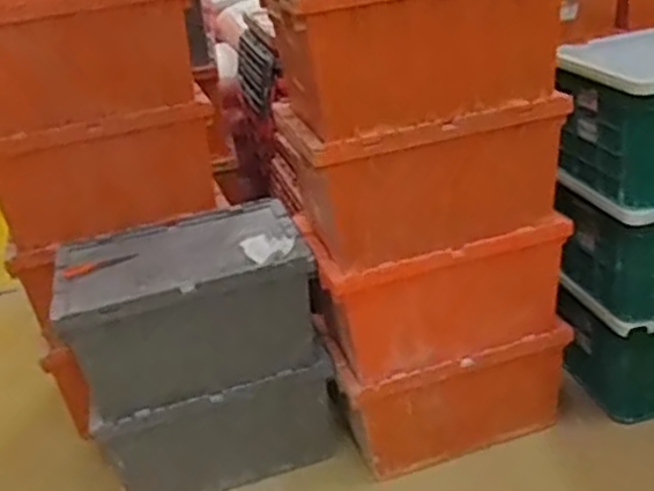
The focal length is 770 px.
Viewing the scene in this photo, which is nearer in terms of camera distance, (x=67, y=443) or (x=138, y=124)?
(x=138, y=124)

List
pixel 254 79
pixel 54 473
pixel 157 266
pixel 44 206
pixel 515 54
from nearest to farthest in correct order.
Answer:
pixel 515 54 < pixel 157 266 < pixel 44 206 < pixel 54 473 < pixel 254 79

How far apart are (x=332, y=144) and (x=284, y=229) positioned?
513 millimetres

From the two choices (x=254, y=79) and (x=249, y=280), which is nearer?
(x=249, y=280)

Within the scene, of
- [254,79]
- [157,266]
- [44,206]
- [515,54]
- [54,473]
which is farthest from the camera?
[254,79]

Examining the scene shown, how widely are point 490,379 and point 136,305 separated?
0.95 m

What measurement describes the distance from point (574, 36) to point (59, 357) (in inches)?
71.10

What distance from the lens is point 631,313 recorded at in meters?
2.08

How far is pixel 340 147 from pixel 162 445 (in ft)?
3.11

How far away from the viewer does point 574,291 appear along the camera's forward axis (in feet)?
7.29

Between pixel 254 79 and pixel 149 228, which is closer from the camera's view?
pixel 149 228

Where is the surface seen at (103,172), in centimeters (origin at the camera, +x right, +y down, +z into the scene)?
(-60.5, -19.8, 213.1)

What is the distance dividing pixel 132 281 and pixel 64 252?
33.6 cm

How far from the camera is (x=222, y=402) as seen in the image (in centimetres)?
201.0

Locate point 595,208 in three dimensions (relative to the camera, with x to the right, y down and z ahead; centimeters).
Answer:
(71.2, -9.8, 202.0)

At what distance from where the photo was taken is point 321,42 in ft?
5.15

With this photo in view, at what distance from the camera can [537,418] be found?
7.305ft

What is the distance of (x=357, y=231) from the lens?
5.740 feet

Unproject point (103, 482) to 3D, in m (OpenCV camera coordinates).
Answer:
(-0.672, 0.713, 2.374)

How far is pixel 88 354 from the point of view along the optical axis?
1.87 meters

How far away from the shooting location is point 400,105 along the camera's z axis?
1.74 m

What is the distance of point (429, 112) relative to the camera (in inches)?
69.90

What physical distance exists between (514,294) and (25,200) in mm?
1335
